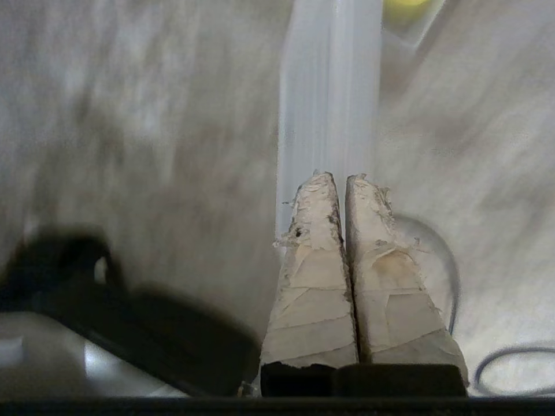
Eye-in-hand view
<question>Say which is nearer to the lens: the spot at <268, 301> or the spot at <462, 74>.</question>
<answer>The spot at <462, 74>.</answer>
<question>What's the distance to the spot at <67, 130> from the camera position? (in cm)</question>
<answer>Roughly 51.7 centimetres.</answer>
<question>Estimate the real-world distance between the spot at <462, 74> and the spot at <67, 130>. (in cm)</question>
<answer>Roughly 51.8 centimetres.</answer>
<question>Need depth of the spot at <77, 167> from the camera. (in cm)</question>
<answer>Roughly 52.8 centimetres.</answer>
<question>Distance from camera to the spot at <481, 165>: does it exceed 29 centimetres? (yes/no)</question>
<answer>Yes.</answer>
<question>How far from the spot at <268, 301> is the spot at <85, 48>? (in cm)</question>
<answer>Roughly 41.5 centimetres.</answer>
